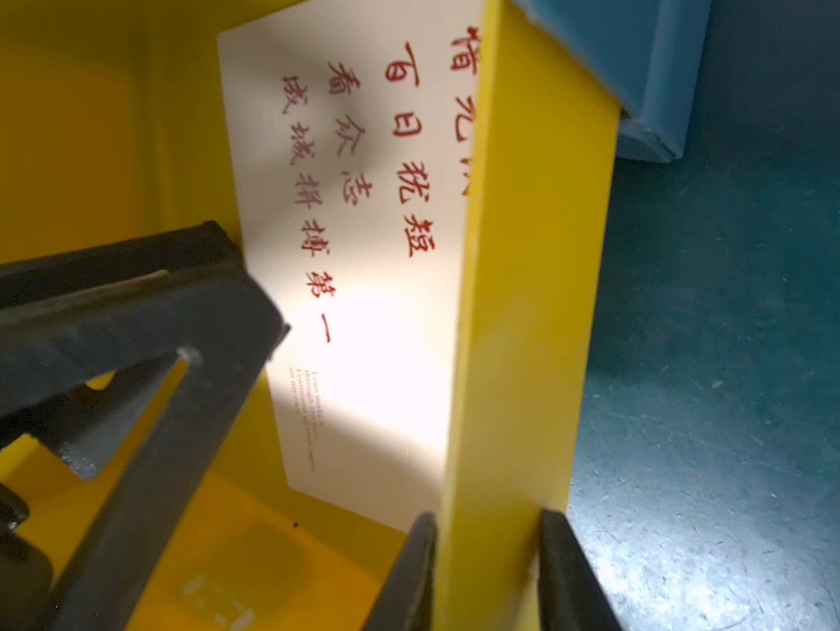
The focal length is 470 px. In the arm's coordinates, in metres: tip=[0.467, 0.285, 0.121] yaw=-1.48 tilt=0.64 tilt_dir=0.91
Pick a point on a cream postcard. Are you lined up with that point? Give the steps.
Cream postcard: pixel (378, 313)
Going straight down, the gripper lands at: (606, 401)
Gap right in the image: about -0.047 m
Gap up in the image: about 0.039 m
Image right, in the arm's axes = (cos(yaw), sin(yaw)) = (cos(-1.48), sin(-1.48)) = (0.091, -0.996)
Image up, in the arm's axes = (-sin(yaw), cos(yaw)) = (0.996, 0.091)
Move = gap right * image right + gap up * image up = -0.047 * (0.091, -0.996) + 0.039 * (0.996, 0.091) = (0.035, 0.050) m
Goal = tip + move = (0.467, 0.285) + (0.035, 0.050) = (0.502, 0.335) m
Distance to move = sqrt(0.035^2 + 0.050^2) = 0.061 m
Lined up (within 0.02 m)? 0.061 >= 0.02, so no
